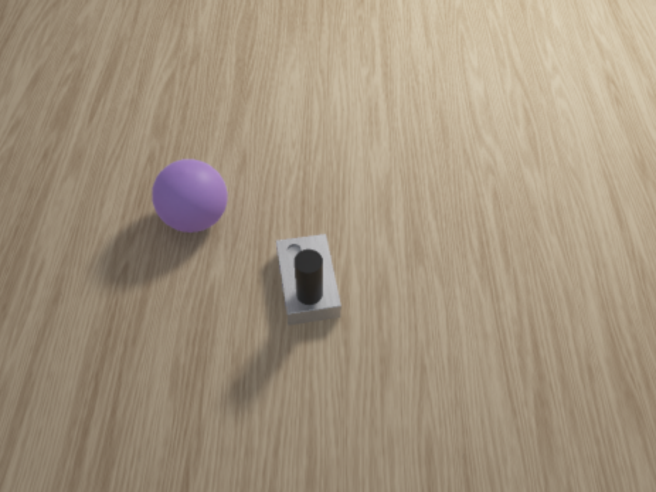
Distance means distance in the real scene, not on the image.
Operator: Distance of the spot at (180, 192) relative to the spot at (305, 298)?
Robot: roughly 14.4cm
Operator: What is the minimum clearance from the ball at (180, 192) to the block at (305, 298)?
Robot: roughly 5.6cm
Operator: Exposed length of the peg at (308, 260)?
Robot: roughly 5.0cm
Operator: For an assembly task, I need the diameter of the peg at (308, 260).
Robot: roughly 2.3cm
